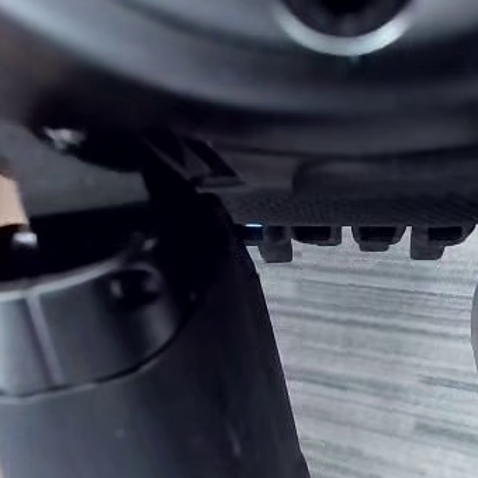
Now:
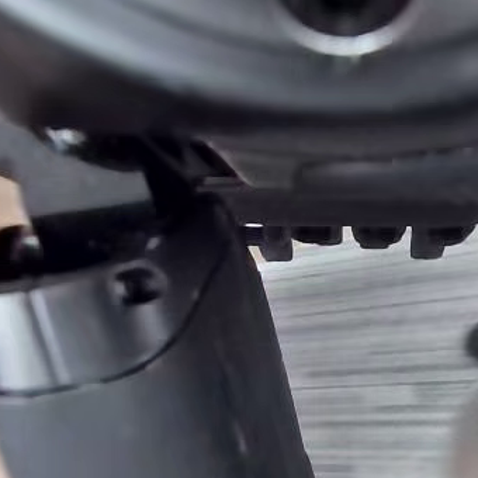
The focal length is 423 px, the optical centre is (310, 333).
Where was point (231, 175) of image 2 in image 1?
on the gripper
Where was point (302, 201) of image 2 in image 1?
on the gripper
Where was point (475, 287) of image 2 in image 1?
hidden
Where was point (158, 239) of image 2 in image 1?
on the gripper
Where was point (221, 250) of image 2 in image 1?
on the gripper
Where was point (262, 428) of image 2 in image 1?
on the gripper
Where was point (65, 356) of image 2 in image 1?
moved
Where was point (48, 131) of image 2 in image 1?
on the gripper
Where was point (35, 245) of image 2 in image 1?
on the gripper
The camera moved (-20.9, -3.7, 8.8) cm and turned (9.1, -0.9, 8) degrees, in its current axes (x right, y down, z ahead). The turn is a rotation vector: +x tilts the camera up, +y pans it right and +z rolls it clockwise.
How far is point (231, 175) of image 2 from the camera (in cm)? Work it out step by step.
In image 1: it moves with the camera, so can't triangulate
Depth ≈ 6.0 cm
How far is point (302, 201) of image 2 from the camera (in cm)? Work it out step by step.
In image 1: it moves with the camera, so can't triangulate
Depth ≈ 6.7 cm
